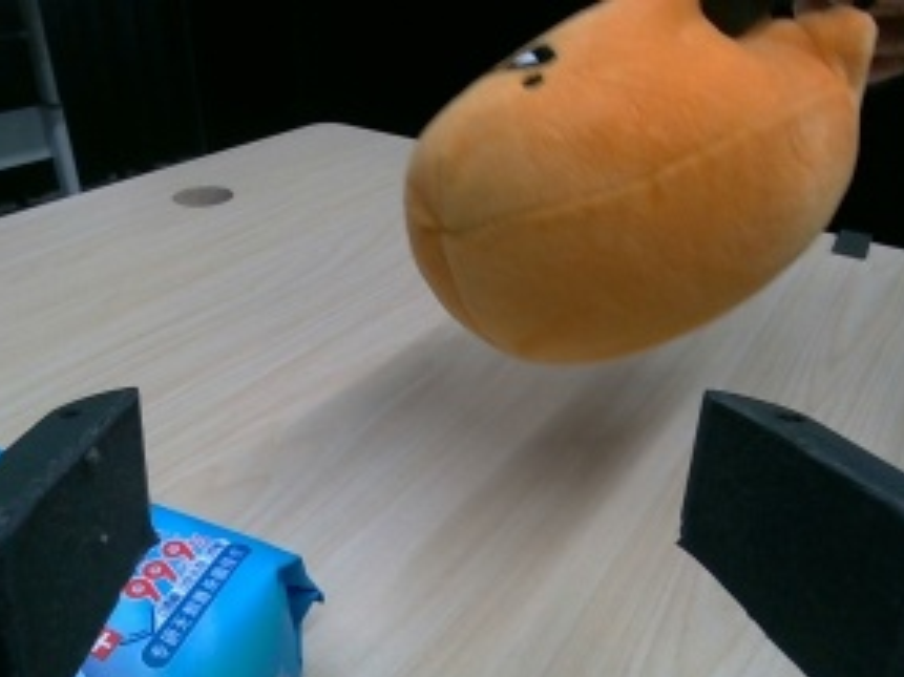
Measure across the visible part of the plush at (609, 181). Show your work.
True span ≈ 12.7 cm
Endpoints: (407, 181), (848, 181)
Span in pixels = 848 − 407 = 441 px
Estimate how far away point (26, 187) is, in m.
2.228
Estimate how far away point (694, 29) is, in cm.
18.7
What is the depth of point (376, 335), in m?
0.378
